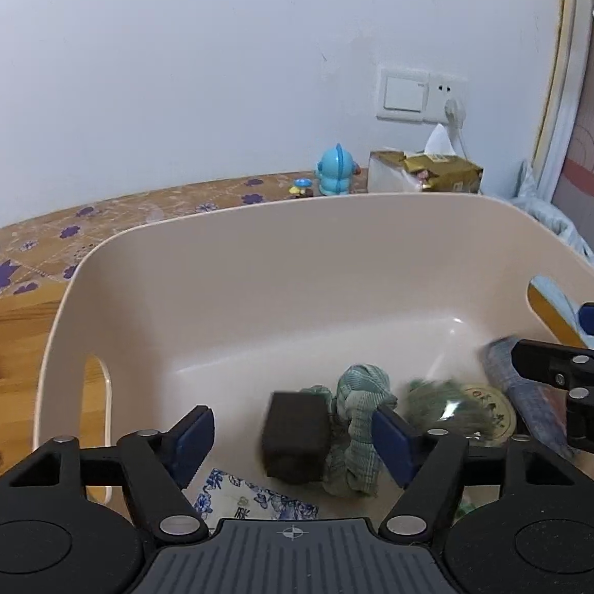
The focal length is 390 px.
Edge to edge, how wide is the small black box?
34 mm

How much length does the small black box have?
50 mm

